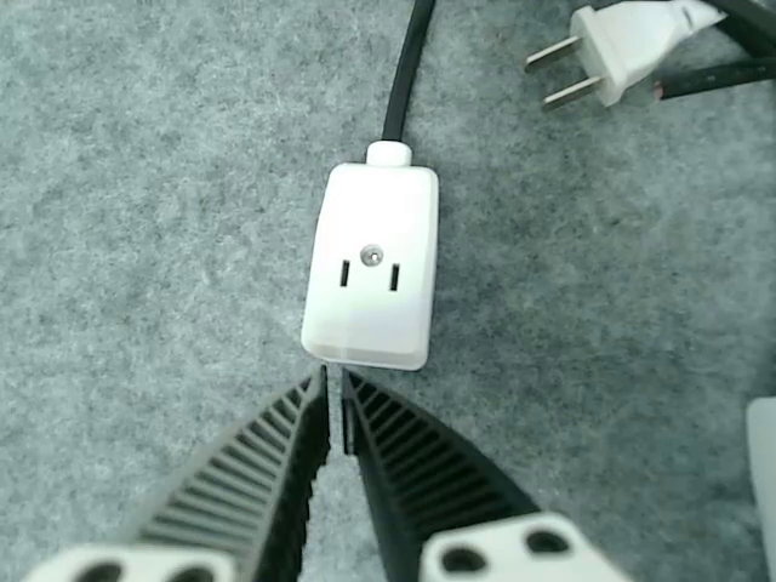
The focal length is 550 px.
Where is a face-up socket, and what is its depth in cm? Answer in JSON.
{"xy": [370, 283], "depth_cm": 12.9}
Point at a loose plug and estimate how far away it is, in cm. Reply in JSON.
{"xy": [606, 55], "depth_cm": 13.5}
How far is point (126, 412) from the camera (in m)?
0.16
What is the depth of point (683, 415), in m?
0.14
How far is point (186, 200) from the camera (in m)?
0.16
